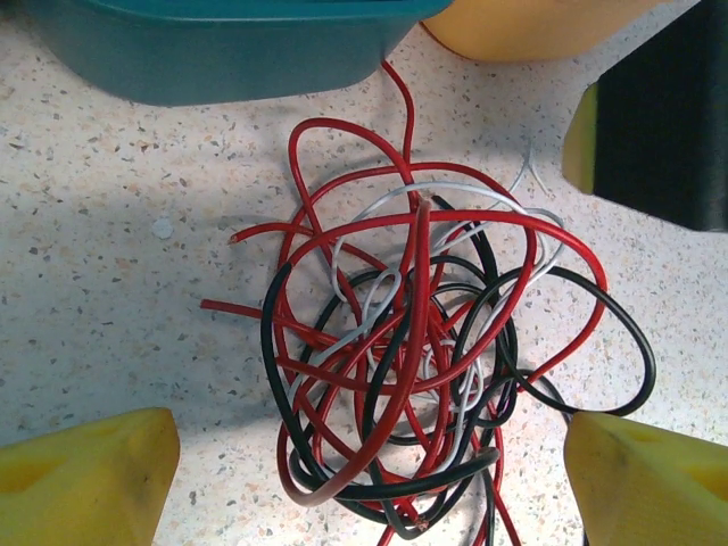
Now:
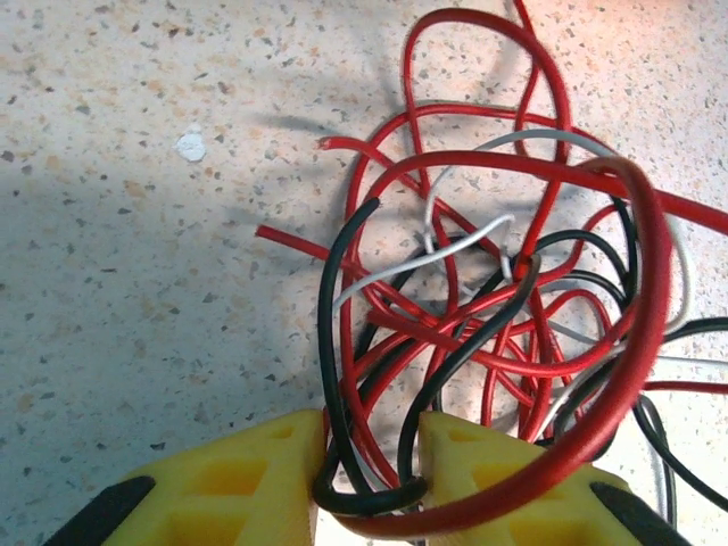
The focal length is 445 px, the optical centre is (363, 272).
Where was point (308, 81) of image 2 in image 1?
[248, 168]
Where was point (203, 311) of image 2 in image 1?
[178, 346]
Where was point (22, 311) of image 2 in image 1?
[48, 357]
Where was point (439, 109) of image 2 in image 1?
[354, 175]
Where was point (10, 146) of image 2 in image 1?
[35, 243]
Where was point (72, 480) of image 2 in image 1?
hidden
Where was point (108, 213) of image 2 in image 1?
[105, 282]
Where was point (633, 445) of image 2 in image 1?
[551, 428]
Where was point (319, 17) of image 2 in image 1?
[253, 119]
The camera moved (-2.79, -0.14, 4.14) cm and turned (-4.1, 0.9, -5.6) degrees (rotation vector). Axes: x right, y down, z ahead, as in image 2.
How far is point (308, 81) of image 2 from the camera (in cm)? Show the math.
Match in image 1: (248, 168)
Lens distortion: small
Without the rotation = (248, 168) rotated by (4.1, -0.9, 5.6) degrees = (251, 122)
Parallax in x = 251 - 308 = -57 px
Pixels from centre = 251 - 363 = -112 px
Depth = (focal length × move right - pixels from centre × move ahead) / parallax = (445 × (-2.79) - (-112) × 4.14) / (-57) = (-1241.55 - (-463.68)) / (-57) = -777.87 / (-57) = 13.6 cm
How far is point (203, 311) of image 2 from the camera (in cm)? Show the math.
Match in image 1: (178, 346)
Lens distortion: small
Without the rotation = (178, 346) rotated by (4.1, -0.9, 5.6) degrees = (166, 295)
Parallax in x = 166 - 203 = -37 px
Pixels from centre = 166 - 363 = -197 px
Depth = (focal length × move right - pixels from centre × move ahead) / parallax = (445 × (-2.79) - (-197) × 4.14) / (-37) = (-1241.55 - (-815.58)) / (-37) = -425.97 / (-37) = 11.5 cm
